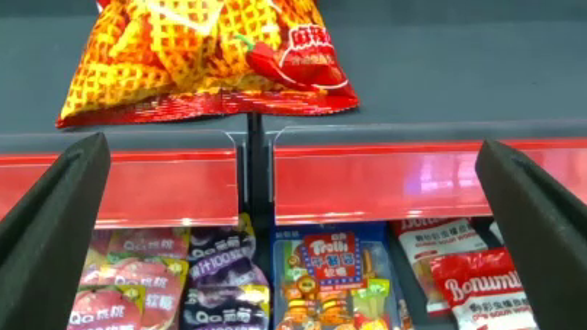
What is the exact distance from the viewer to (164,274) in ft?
2.12

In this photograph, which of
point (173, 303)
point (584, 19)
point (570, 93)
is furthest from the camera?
point (173, 303)

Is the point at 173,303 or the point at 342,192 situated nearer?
the point at 342,192

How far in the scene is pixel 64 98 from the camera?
0.872 ft

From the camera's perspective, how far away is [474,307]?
62.3 centimetres

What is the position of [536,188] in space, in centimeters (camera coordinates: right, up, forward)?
(5.2, -0.5, 10.6)

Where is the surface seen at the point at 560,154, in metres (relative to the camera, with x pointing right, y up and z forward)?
(0.139, 0.005, 0.259)

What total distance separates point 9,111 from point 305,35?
0.17 m

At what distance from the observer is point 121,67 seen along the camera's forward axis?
21.8 cm

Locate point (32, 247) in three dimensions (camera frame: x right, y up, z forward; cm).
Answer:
(-4.6, -1.5, 8.1)

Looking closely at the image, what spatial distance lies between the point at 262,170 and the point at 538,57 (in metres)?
0.20

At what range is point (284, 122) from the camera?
0.828ft

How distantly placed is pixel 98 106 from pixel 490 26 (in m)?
0.27

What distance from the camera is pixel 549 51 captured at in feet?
1.06

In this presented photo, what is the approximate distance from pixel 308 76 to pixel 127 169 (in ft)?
0.34

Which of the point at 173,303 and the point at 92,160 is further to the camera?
the point at 173,303

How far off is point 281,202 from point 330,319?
1.306ft

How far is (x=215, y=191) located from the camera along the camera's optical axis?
9.60 inches

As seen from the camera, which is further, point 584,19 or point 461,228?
point 461,228

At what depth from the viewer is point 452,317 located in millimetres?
634

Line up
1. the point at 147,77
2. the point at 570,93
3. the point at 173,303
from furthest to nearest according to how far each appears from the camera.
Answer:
the point at 173,303
the point at 570,93
the point at 147,77

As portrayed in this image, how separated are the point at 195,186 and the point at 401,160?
107 mm

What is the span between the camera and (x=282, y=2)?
0.766 ft
